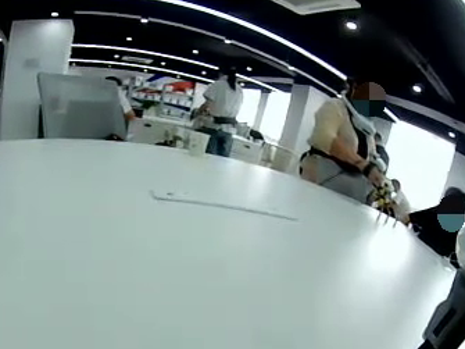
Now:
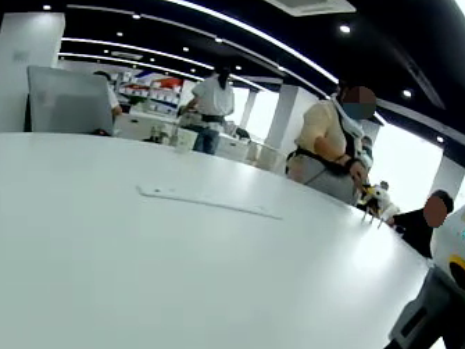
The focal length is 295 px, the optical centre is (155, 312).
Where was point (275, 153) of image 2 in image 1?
[289, 154]
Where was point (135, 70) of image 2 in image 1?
[146, 74]
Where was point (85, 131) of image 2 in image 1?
[98, 136]
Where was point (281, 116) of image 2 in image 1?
[293, 116]
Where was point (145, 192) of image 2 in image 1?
[158, 196]
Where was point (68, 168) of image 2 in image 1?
[81, 173]
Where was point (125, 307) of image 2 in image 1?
[138, 310]
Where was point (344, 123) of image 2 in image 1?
[355, 120]
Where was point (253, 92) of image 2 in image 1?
[265, 93]
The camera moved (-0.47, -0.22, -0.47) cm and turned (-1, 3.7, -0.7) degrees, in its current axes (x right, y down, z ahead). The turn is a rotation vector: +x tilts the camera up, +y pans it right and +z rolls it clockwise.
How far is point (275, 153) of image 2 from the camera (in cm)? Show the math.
Same point in image 1: (289, 154)
Lens distortion: too large to triangulate
Depth by eye ≈ 432.5 cm
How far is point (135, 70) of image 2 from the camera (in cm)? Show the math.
Same point in image 1: (146, 74)
Lens distortion: too large to triangulate
Depth by eye ≈ 454.7 cm
